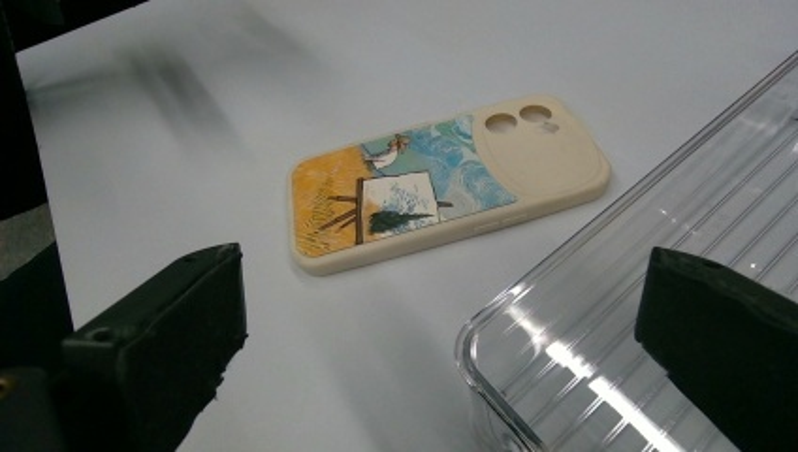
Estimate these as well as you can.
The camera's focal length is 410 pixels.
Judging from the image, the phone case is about 6.5 inches long.
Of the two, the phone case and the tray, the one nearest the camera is the tray.
